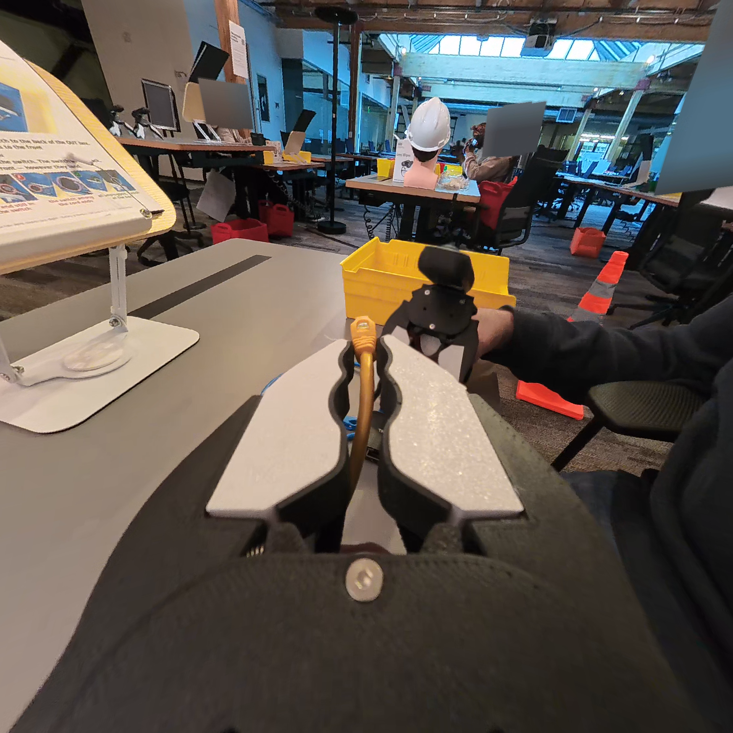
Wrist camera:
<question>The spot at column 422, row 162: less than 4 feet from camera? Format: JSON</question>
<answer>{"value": false}</answer>
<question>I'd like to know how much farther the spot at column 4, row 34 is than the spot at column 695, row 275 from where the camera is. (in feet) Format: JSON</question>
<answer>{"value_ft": 9.6}</answer>
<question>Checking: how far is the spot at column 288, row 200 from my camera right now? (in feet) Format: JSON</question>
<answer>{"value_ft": 11.6}</answer>
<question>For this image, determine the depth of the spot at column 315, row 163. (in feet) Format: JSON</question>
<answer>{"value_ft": 11.9}</answer>
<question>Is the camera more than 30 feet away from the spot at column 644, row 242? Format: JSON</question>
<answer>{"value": false}</answer>
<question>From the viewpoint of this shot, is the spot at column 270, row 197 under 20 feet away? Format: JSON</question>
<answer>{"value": true}</answer>
